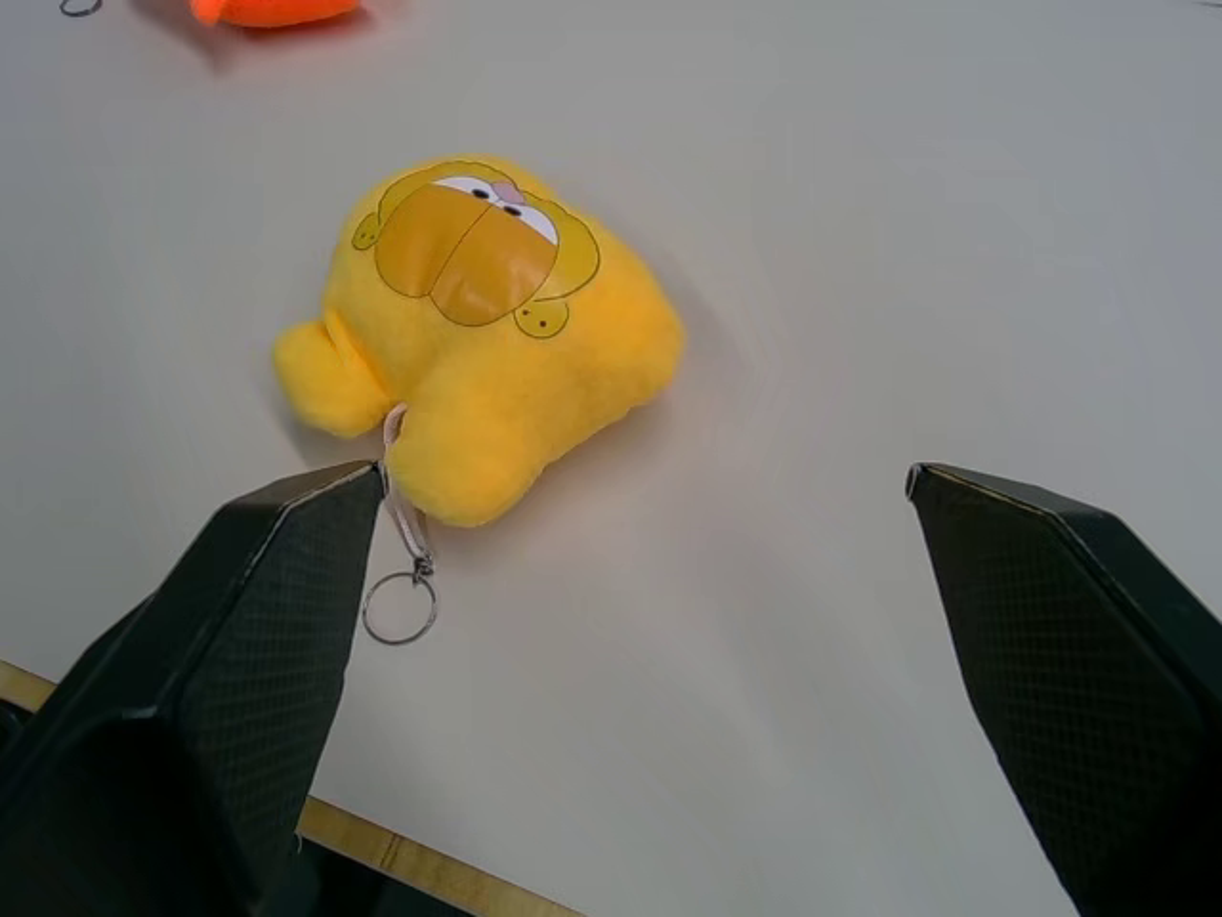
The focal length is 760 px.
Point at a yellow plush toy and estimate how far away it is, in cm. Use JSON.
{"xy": [485, 306], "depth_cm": 20.5}
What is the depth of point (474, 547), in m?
0.232
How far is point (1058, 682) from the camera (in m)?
0.070
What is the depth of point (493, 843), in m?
0.197
